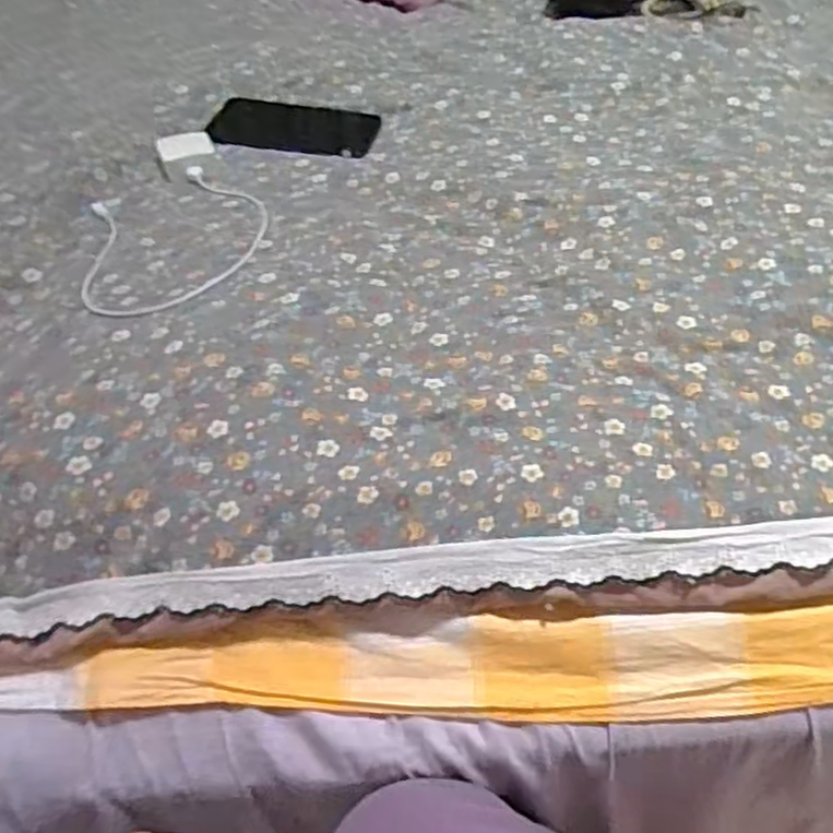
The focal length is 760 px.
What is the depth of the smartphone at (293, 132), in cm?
76.3
